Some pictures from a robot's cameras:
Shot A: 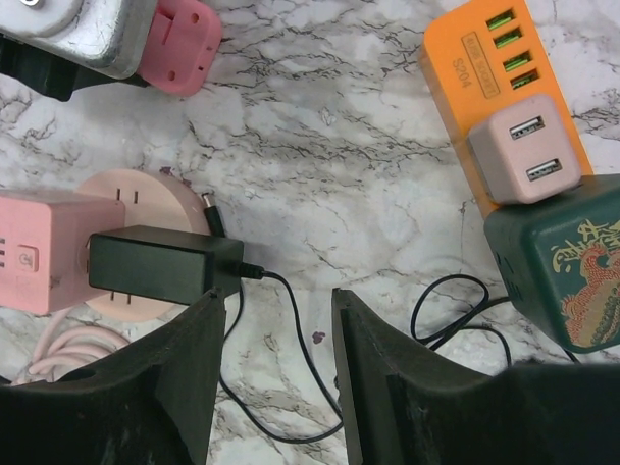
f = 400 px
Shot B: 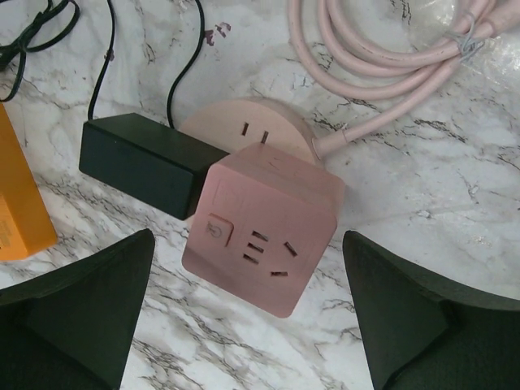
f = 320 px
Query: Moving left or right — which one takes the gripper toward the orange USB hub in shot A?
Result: right
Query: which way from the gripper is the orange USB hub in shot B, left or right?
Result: left
